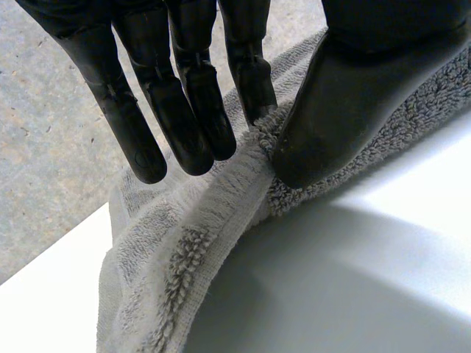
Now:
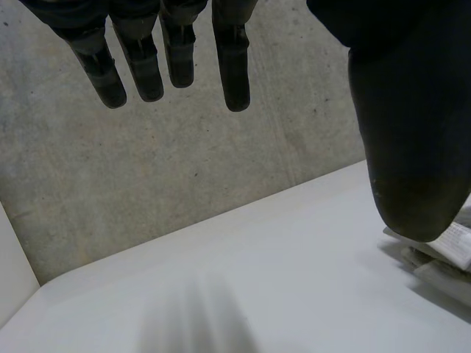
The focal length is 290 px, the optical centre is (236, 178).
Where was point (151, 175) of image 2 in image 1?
[33, 157]
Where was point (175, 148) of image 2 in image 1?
[51, 115]
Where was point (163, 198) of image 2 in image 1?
[61, 180]
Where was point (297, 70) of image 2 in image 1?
out of view
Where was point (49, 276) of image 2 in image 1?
out of view
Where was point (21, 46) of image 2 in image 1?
out of view
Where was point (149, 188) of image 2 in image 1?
[37, 174]
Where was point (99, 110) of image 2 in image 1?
out of view
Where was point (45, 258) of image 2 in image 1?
out of view
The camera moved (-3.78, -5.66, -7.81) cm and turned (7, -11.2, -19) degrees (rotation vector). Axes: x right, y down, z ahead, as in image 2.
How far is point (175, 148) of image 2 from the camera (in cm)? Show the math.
Match in image 1: (51, 115)
Lens distortion: small
With the camera's turn undone = (51, 115) rotated by (-7, 11.2, 19) degrees = (146, 113)
Parallax in y = 113 − 148 = -35 px
Pixels from centre = 113 − 178 = -65 px
Depth = (focal length × move down − pixels from centre × move ahead) ÷ parallax = (290 × (-5.66) − (-65) × (-7.81)) ÷ (-35) = (-1641.4 − 507.65) ÷ (-35) = -2149.05 ÷ (-35) = 61.4 cm
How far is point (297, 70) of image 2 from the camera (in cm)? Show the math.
Match in image 1: out of view, so can't triangulate
Depth ≈ 65.1 cm
